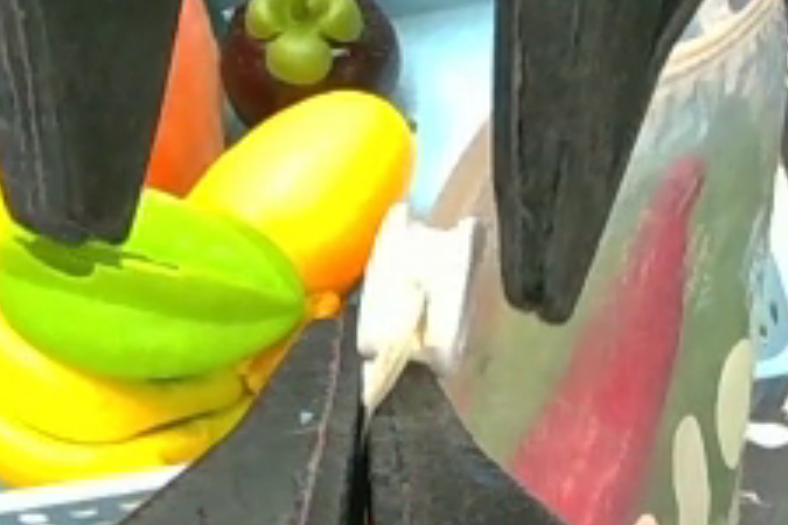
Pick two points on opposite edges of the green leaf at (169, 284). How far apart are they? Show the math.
Physical size ≈ 8.3 cm
Edge pixels: (17, 331), (279, 251)
Apparent size = √((279 − 17)² + (331 − 251)²) = 274 px
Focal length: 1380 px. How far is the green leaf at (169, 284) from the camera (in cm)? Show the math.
Depth = focal length × physical size ÷ apparent size = 1380 × 8.3 ÷ 274 = 41.8 cm
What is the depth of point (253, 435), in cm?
11.1
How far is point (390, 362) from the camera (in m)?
0.127
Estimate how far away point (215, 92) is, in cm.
49.9
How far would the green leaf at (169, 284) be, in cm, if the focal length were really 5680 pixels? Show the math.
Depth = focal length × physical size ÷ apparent size = 5680 × 8.3 ÷ 274 = 172.1 cm
